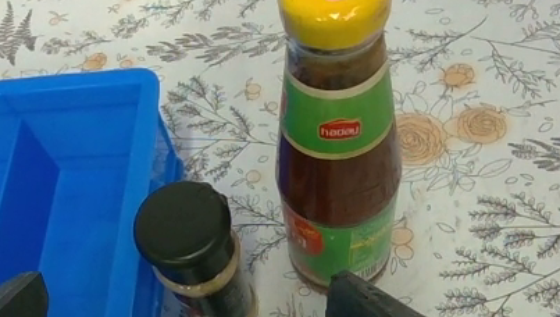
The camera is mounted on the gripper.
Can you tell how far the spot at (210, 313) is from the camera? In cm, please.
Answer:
roughly 28.2 centimeters
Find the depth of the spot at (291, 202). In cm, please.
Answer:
roughly 26.0 centimeters
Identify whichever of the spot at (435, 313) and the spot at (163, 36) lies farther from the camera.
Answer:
the spot at (163, 36)
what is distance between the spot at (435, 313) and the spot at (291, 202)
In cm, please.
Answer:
roughly 11.4 centimeters
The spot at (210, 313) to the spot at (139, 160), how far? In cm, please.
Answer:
roughly 8.1 centimeters
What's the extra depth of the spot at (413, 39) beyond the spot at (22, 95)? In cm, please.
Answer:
roughly 10.1 centimeters
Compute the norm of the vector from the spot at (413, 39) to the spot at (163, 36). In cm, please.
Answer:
roughly 17.7 centimeters
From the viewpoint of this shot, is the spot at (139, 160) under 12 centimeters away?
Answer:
no
